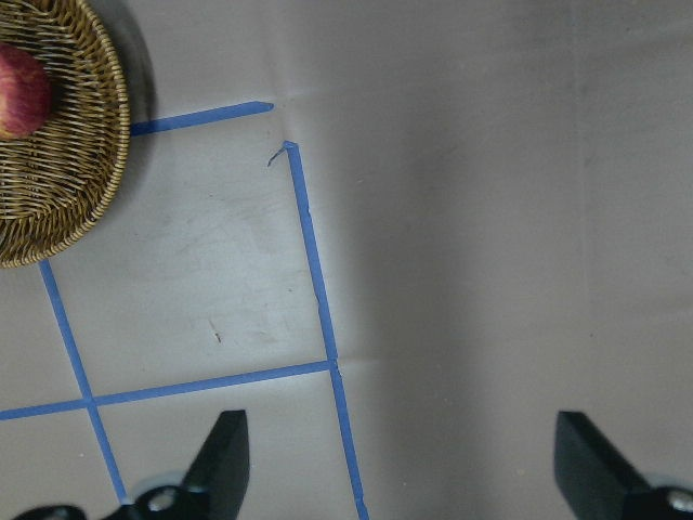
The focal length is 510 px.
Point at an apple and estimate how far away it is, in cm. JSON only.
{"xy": [21, 92], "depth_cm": 35.6}
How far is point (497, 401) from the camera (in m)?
0.49
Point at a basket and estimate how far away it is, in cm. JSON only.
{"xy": [77, 142], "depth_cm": 41.4}
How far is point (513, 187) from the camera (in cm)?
43.5
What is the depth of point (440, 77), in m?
0.41
